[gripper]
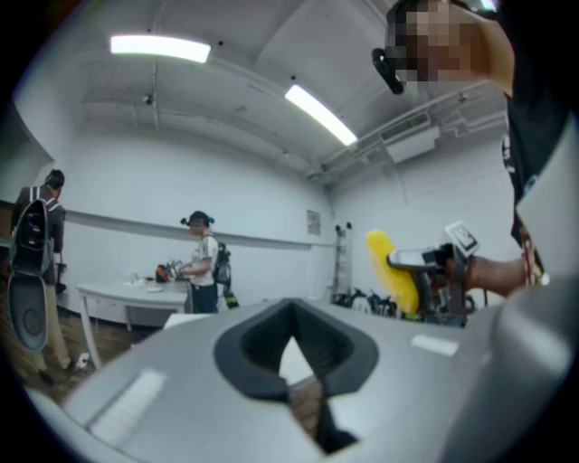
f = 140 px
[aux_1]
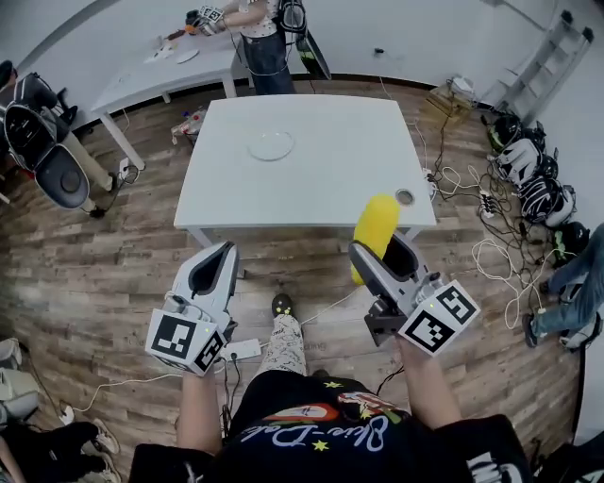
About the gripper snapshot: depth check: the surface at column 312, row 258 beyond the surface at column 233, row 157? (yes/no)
yes

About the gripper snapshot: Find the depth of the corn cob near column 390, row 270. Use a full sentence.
The estimated depth of the corn cob near column 390, row 270 from the camera is 0.6 ft.

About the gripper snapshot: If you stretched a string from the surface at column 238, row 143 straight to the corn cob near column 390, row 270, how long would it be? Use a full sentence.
The distance separating the surface at column 238, row 143 and the corn cob near column 390, row 270 is roughly 9.2 ft.

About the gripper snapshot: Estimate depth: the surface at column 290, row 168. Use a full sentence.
Relative to the camera, the surface at column 290, row 168 sits at a depth of 9.6 ft.

